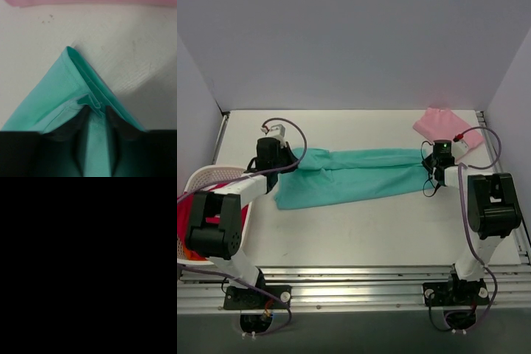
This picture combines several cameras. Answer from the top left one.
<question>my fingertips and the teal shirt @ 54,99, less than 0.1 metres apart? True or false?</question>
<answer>True.</answer>
